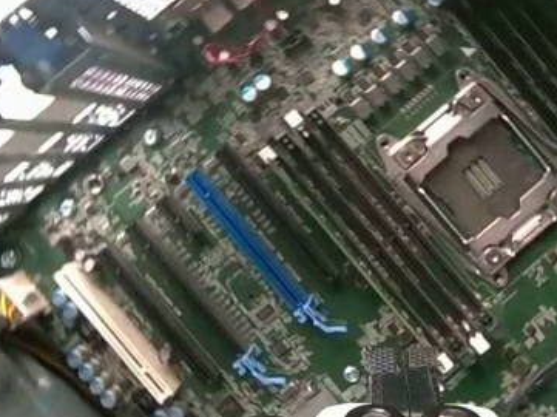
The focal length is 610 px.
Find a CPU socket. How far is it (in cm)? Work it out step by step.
Position in the image: (489, 178)
Edges: (429, 117), (539, 233)
Span in the image = sqrt((539 - 429)^2 + (233 - 117)^2) = 160 px
Actual span: about 8.5 cm
Distance from the camera = focal length * actual span / span in the image = 610 * 8.5 / 160 = 32.4 cm
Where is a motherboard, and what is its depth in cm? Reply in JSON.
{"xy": [391, 153], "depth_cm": 32.6}
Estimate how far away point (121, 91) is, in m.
0.277
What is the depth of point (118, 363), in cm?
32.5
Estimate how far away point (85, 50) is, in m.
0.218
